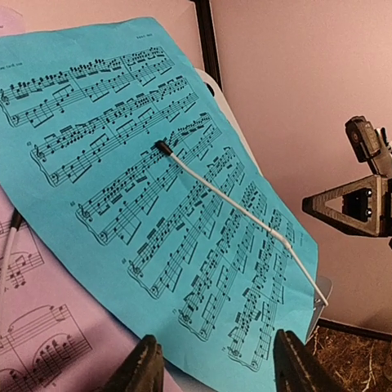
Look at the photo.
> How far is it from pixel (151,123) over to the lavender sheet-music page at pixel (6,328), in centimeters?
15.6 cm
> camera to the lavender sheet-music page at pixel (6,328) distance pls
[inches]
3.5 in
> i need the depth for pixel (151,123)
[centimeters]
19.4 cm
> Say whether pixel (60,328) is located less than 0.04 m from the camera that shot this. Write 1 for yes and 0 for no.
0
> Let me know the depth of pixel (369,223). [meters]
0.250 m
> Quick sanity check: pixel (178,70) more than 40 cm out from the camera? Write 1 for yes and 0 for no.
0
